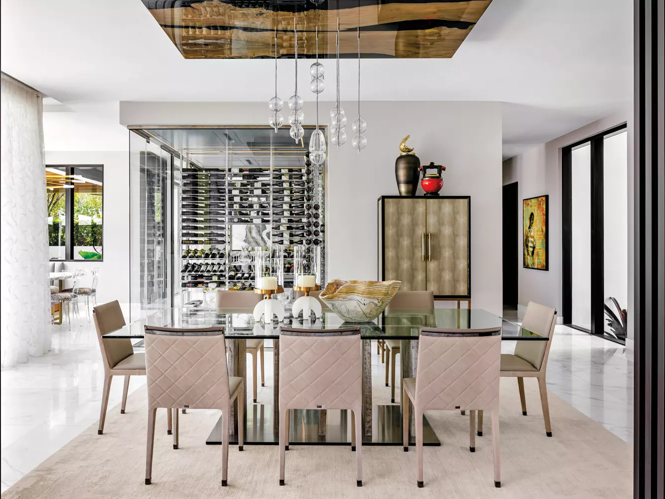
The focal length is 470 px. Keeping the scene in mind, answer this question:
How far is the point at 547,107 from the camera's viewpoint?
5.46m

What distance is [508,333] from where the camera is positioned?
2674 mm

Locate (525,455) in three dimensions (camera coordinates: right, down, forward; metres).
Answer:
(1.10, 1.18, 2.74)

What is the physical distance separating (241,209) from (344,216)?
123 cm

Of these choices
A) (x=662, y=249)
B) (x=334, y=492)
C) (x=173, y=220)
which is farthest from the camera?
(x=173, y=220)

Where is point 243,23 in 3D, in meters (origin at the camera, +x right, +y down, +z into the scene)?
(-0.62, -1.56, 3.25)

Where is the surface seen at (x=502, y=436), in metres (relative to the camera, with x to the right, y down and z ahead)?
(1.07, 1.18, 3.02)

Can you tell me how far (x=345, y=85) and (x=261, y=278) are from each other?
2.57 m

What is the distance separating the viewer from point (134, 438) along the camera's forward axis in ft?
9.59

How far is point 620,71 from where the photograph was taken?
4384 millimetres

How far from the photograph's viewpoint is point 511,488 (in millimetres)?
2372

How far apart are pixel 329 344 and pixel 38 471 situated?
170 centimetres

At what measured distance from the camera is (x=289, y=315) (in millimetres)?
3086

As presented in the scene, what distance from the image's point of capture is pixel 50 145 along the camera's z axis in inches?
305

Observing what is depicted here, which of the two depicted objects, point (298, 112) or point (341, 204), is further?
point (341, 204)

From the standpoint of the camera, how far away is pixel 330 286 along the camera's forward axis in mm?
3126

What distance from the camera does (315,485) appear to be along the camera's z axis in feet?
7.80

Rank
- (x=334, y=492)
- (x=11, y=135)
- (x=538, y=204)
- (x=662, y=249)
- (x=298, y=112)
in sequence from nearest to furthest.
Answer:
(x=662, y=249) < (x=334, y=492) < (x=298, y=112) < (x=11, y=135) < (x=538, y=204)

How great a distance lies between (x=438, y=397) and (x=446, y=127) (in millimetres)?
3742

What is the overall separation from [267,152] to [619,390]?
419 cm

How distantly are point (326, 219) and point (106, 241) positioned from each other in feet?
16.9

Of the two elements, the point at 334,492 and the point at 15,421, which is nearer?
the point at 334,492

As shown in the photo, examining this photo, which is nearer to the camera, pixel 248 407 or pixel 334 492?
pixel 334 492
